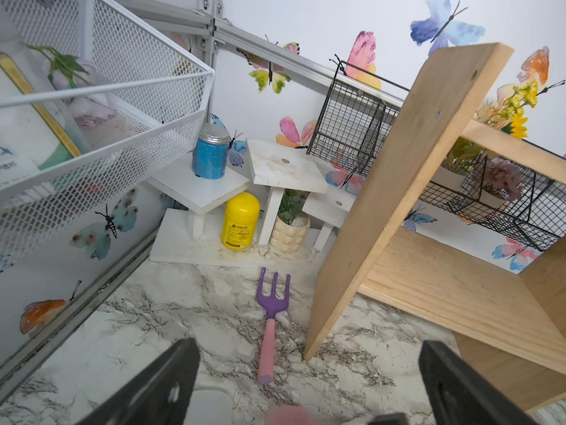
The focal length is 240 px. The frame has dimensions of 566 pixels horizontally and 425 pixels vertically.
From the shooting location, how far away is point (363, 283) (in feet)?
1.03

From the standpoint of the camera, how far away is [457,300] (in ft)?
1.09

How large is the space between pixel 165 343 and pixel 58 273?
0.23 metres

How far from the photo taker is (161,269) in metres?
0.51

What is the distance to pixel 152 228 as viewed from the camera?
0.66 meters

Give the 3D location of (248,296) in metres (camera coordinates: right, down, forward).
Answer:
(-0.068, 0.165, 0.507)

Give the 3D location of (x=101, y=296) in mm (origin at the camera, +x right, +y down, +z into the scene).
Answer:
(-308, 135, 444)

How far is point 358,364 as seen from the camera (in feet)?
1.47

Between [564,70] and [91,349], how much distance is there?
96.2 cm

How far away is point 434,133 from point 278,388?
412 mm

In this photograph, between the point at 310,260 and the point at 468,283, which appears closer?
the point at 468,283

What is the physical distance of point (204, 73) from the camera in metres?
0.27

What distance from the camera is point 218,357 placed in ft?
1.34

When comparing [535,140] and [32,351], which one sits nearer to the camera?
[32,351]

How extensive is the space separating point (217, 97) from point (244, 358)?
556mm

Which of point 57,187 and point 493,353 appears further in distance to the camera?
point 493,353

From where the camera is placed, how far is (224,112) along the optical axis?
0.64 meters

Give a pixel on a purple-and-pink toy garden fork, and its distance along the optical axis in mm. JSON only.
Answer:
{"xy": [270, 319], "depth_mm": 458}
